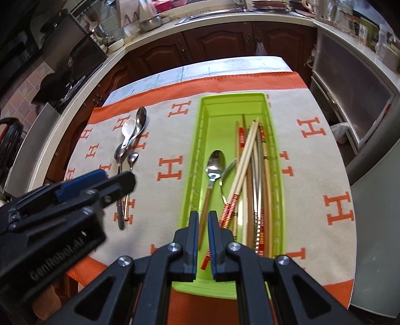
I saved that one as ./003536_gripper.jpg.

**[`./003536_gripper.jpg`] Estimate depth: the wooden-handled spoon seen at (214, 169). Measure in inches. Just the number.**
9.0

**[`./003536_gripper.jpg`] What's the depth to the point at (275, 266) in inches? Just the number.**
2.2

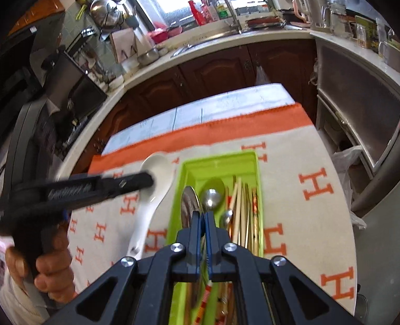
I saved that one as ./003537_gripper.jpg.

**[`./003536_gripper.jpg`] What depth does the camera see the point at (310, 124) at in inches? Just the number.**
9.2

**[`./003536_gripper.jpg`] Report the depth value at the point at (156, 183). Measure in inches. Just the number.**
10.2

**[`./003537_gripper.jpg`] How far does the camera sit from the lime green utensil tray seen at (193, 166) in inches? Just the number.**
9.9

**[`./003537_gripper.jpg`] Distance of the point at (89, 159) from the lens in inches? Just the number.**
21.8

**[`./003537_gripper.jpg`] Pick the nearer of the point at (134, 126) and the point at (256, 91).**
point at (256, 91)

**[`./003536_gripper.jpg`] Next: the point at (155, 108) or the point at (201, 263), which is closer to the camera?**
point at (201, 263)

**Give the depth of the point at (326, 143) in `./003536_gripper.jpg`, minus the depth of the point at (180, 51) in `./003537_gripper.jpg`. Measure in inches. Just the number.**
-22.9

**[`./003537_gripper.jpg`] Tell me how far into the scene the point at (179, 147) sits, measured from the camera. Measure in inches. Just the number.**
13.8

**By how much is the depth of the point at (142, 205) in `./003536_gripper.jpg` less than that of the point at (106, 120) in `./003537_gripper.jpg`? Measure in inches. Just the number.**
16.6

